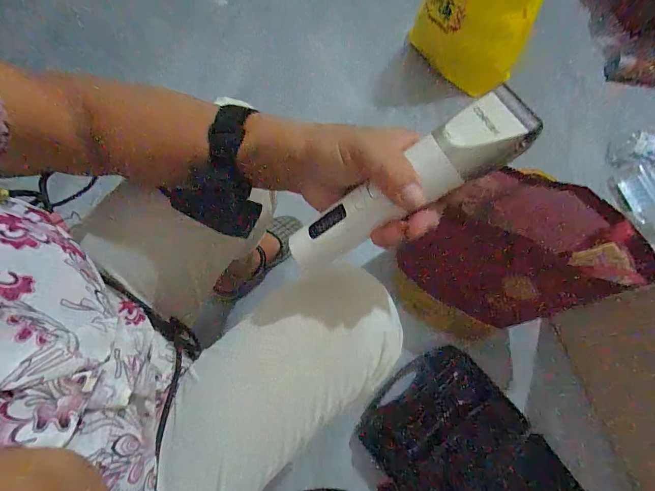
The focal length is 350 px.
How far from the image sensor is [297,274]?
29.6 centimetres

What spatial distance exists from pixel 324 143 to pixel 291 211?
7.5cm

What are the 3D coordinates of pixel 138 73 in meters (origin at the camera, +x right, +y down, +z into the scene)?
(-0.098, -0.090, 0.180)

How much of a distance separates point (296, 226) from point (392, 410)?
55.4 cm

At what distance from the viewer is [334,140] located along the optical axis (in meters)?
0.20

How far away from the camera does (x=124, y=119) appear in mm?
211

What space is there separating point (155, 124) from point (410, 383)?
25.62 inches

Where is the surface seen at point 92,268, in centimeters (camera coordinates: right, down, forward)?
(-17.2, 1.7, 25.3)

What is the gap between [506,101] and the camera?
0.20 m

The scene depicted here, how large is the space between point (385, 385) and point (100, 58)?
2.197 ft

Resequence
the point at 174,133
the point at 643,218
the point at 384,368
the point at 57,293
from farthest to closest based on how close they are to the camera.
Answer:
the point at 643,218
the point at 384,368
the point at 57,293
the point at 174,133

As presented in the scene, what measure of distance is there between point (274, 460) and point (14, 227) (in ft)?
0.89

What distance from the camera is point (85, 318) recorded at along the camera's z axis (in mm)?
250

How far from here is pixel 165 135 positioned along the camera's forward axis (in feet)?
0.72

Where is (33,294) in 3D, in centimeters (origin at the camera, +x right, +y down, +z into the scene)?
(-19.7, 3.3, 23.2)

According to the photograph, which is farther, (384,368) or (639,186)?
(639,186)

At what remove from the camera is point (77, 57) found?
0.595 ft

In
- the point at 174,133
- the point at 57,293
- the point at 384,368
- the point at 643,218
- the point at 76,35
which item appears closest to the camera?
the point at 76,35

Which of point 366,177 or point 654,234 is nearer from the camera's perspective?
point 366,177

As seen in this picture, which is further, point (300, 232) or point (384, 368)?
point (384, 368)

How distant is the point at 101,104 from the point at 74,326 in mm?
154

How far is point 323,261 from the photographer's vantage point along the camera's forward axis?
28.6cm

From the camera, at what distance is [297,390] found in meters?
0.32
